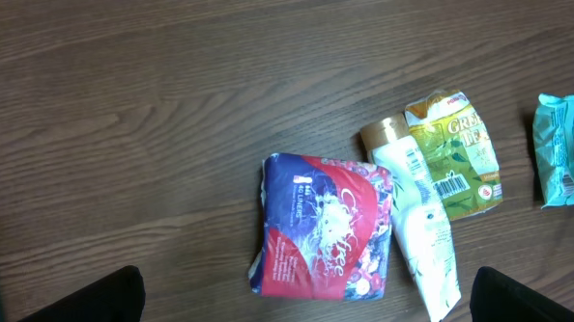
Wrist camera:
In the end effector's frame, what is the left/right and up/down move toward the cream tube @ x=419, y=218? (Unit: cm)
right by 12 cm and down by 10 cm
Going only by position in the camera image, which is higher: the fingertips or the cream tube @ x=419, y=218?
the cream tube @ x=419, y=218
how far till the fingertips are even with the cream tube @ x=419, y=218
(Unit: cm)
19 cm
